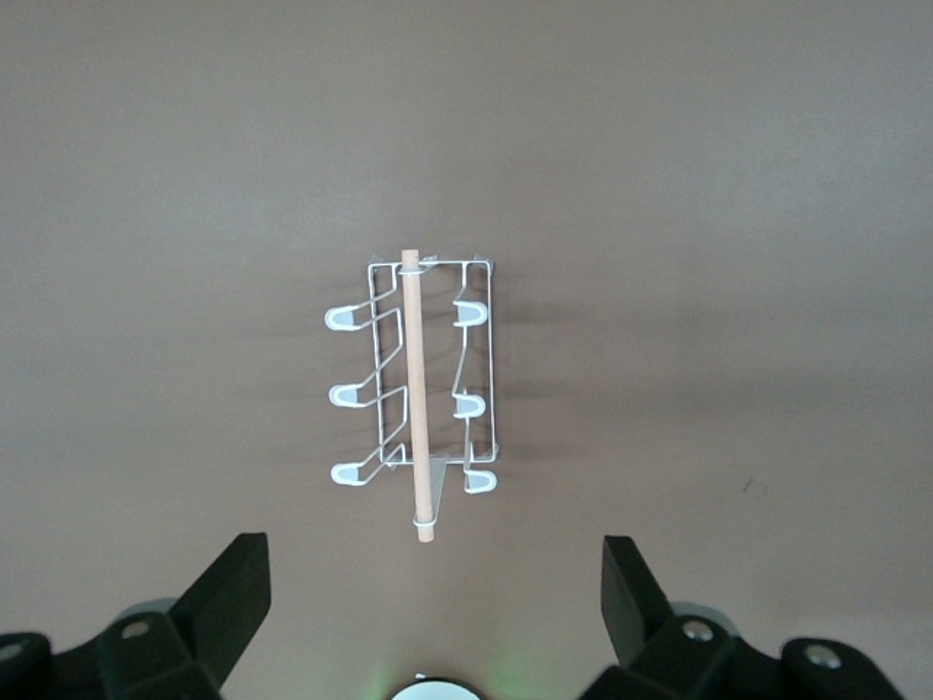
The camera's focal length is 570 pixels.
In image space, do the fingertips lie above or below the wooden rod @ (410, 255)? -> below
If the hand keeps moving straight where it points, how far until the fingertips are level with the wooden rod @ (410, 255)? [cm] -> roughly 29.1 centimeters
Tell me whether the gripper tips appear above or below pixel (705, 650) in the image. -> above
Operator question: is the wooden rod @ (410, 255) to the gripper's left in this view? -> yes
